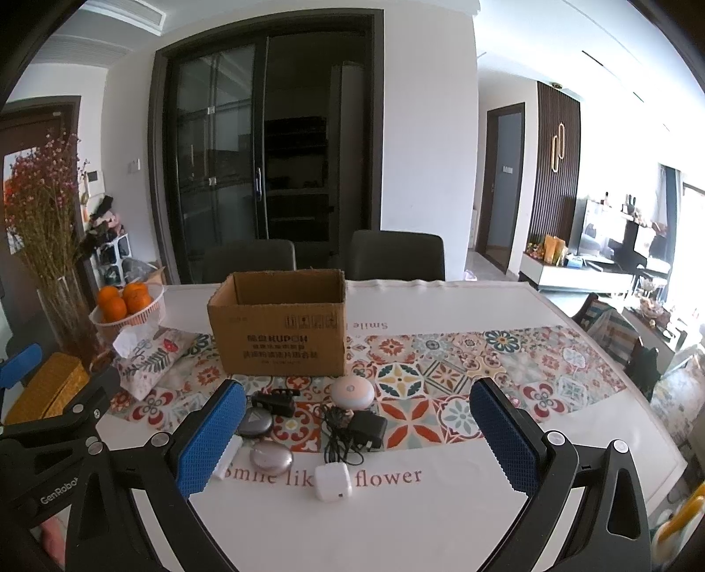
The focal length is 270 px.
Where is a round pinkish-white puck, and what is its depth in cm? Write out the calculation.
Location: (353, 390)
Edges: (330, 392), (374, 392)
Size in the image = 374 - 330 = 44 px
True size ≈ 7.1 cm
Depth = focal length * true size / size in the image = 270 * 7.1 / 44 = 43.6 cm
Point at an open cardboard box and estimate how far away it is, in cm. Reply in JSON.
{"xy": [278, 339], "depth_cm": 43.2}
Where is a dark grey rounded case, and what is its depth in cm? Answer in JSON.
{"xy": [254, 423], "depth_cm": 35.2}
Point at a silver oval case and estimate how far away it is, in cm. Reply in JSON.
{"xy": [271, 458], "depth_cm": 30.1}
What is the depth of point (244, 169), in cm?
148.2
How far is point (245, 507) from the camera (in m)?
0.252
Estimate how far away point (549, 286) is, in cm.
224.6
